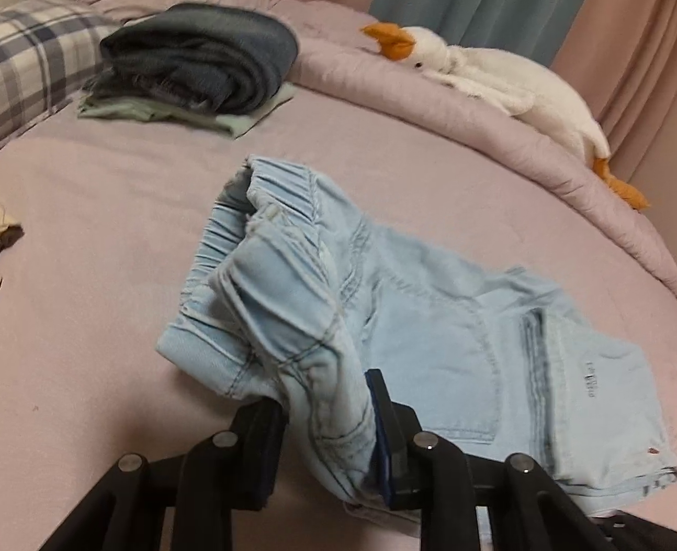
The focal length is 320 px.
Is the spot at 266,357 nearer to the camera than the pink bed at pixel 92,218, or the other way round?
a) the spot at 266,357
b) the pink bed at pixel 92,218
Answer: a
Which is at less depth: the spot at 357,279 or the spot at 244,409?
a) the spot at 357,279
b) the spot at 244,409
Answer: b
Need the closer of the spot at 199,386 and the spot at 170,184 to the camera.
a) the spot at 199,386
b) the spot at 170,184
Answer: a
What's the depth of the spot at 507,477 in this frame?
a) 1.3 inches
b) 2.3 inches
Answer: b
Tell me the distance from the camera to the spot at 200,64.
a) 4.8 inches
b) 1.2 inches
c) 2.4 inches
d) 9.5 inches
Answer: d
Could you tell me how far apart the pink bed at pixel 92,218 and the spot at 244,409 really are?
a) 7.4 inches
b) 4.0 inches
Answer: a
